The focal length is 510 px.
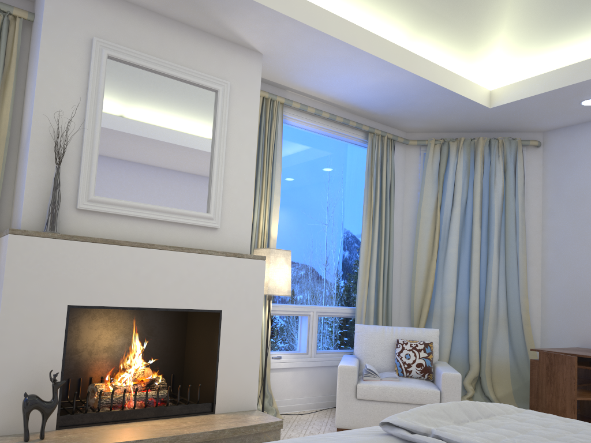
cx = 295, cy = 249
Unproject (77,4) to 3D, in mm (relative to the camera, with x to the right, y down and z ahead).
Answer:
(-1170, -1311, 2738)

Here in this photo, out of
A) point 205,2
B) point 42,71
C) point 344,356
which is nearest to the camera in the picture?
point 42,71

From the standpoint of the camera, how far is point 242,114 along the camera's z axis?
10.9 feet

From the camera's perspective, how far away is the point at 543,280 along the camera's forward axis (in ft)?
14.8

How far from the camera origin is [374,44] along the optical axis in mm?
3384

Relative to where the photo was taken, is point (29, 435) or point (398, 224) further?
point (398, 224)

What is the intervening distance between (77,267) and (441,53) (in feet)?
9.82

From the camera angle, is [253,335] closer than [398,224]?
Yes

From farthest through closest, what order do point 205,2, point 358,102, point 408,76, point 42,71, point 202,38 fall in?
point 358,102, point 408,76, point 202,38, point 205,2, point 42,71

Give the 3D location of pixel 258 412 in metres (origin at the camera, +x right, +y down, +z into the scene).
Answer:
(-0.22, 1.00, 3.11)

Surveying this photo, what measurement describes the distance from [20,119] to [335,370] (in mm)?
2886

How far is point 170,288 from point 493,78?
10.3 ft

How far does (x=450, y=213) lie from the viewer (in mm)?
4636

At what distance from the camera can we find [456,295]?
456cm

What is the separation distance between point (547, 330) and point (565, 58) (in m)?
2.23

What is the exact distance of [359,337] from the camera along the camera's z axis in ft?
12.7

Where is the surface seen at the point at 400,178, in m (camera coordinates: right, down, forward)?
(0.98, -0.66, 4.79)

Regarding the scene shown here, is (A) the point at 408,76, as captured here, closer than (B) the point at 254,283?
No

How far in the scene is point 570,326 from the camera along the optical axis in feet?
14.1

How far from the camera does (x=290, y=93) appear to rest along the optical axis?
4057 mm

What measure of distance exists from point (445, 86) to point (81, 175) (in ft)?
8.72

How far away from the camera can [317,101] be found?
4218 millimetres

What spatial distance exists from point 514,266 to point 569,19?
6.47 ft
